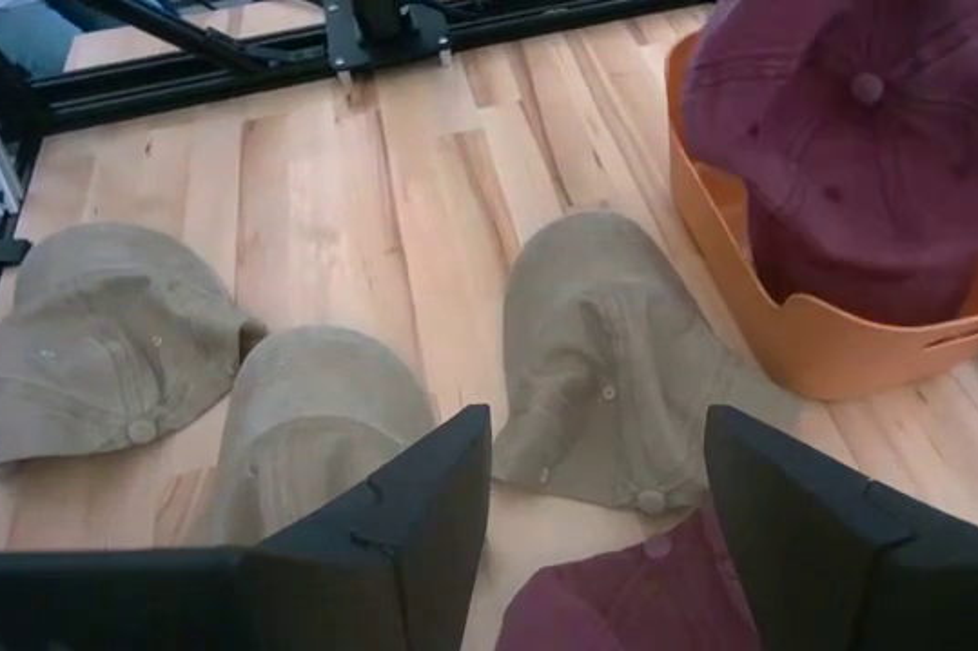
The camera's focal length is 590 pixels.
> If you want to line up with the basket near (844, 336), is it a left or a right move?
Right
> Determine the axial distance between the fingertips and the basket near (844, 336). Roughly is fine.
193 mm
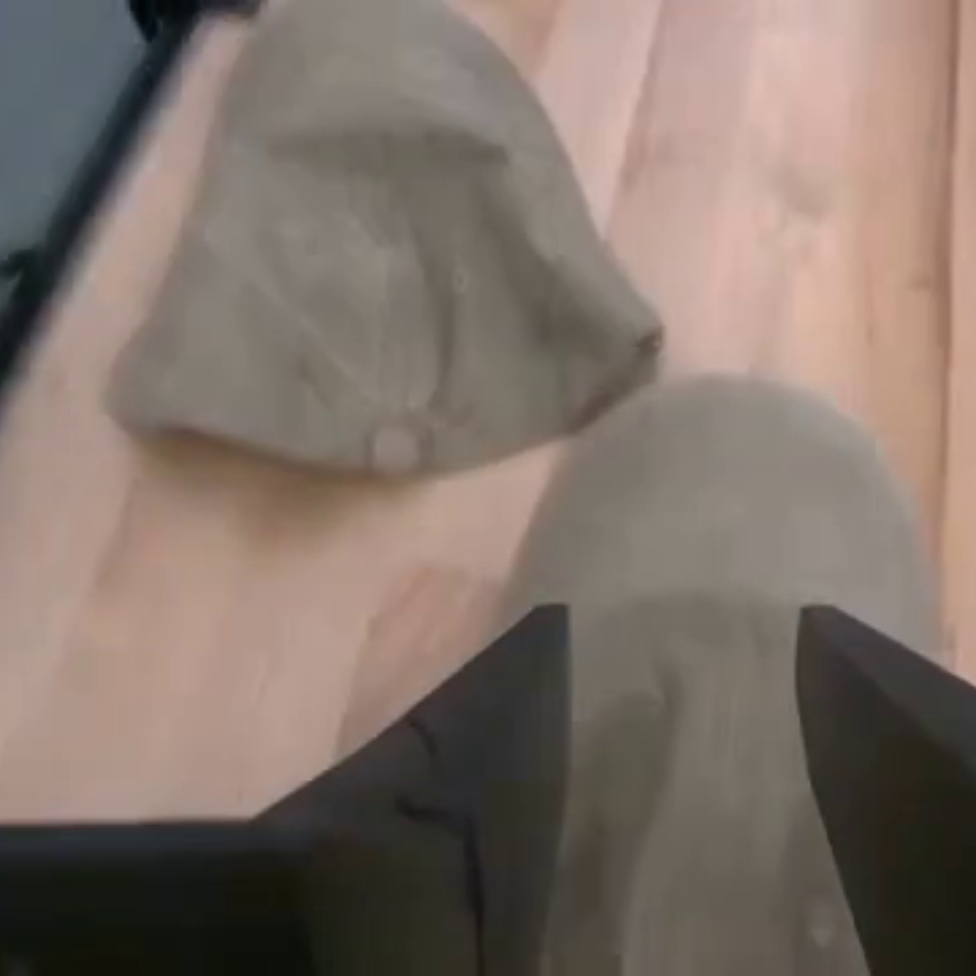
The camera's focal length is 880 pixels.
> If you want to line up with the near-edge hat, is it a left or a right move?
Left
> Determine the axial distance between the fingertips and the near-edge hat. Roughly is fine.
216 mm
